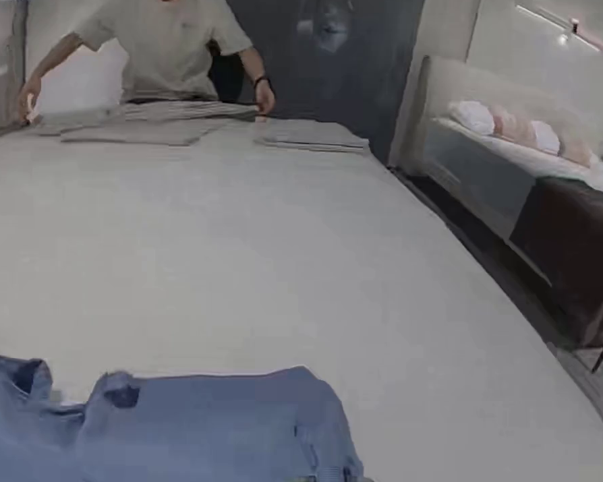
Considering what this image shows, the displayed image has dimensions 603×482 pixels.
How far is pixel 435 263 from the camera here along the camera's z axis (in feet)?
1.62

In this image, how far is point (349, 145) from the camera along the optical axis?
3.167 feet

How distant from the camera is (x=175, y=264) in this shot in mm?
413

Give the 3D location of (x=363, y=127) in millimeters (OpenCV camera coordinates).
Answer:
(453, -876, 2836)

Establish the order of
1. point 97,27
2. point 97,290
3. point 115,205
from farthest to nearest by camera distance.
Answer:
point 97,27
point 115,205
point 97,290

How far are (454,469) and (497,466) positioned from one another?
38mm

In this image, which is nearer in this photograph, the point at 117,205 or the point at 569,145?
the point at 117,205

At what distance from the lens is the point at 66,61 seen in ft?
7.13

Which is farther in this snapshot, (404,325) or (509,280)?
(509,280)

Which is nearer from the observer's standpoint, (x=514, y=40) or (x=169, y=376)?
(x=169, y=376)

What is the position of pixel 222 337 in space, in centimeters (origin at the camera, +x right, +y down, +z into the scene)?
(-6.9, 8.1, 32.0)

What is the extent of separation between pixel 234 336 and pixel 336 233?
25.0 centimetres

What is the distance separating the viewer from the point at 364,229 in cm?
55.4

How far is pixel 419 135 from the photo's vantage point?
269.7cm

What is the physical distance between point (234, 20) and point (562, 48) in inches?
111.05

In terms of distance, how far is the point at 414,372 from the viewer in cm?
30.7

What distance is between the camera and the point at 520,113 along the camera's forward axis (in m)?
2.47

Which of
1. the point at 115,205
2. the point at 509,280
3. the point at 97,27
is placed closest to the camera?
the point at 115,205

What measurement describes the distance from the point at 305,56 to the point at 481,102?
1.27m

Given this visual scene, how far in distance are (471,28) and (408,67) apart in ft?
2.03

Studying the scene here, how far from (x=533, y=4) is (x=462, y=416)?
3.44 meters

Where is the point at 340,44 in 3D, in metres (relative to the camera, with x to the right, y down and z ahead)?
(0.239, -1.404, 2.529)

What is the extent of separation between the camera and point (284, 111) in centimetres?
269.9
